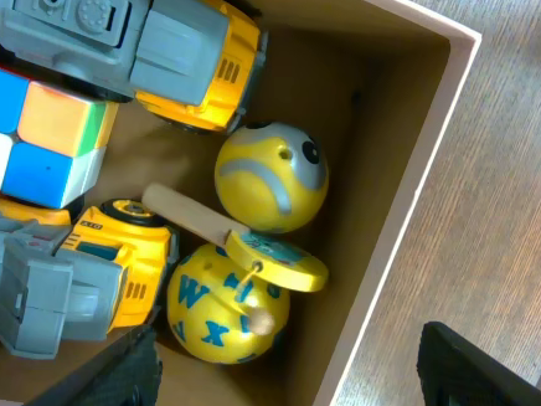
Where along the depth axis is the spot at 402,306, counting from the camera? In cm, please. The image puts the spot at 402,306 at a depth of 27.4 cm.
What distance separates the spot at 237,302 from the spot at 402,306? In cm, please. The vector from the spot at 237,302 to the spot at 402,306 has a length of 14.0 cm.
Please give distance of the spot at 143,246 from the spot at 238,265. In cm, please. Measured in 3D, the distance from the spot at 143,246 to the spot at 238,265 is 5.2 cm.
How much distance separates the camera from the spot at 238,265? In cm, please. The camera sees the spot at 238,265 at a depth of 17.9 cm.
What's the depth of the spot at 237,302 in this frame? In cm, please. The distance between the lens and the spot at 237,302 is 18.8 cm.
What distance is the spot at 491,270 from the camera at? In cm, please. The distance from the camera to the spot at 491,270 is 27.5 cm.
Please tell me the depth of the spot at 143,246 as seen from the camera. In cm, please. The spot at 143,246 has a depth from the camera of 19.9 cm.
